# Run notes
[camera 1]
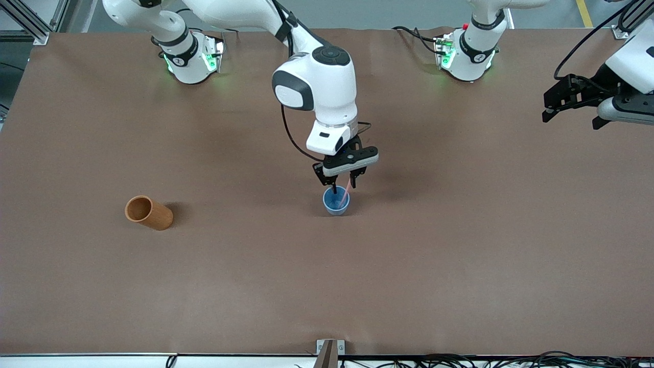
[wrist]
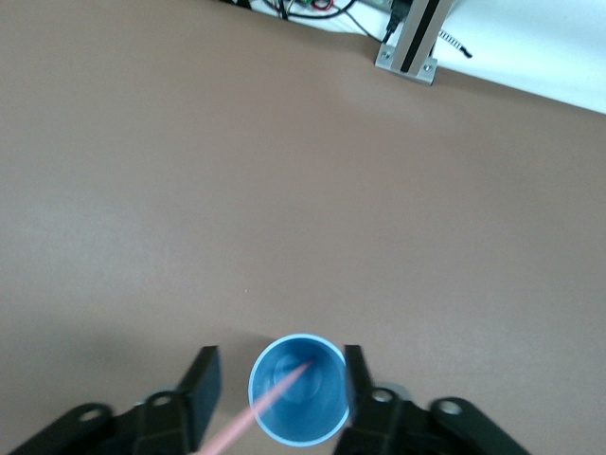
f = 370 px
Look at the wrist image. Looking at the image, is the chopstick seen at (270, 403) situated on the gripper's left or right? Left.
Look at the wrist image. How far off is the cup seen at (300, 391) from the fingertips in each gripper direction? 8 millimeters to the right, 125 millimeters down and 188 millimeters forward.
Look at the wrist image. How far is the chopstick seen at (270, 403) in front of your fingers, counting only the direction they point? Around 137 millimeters.
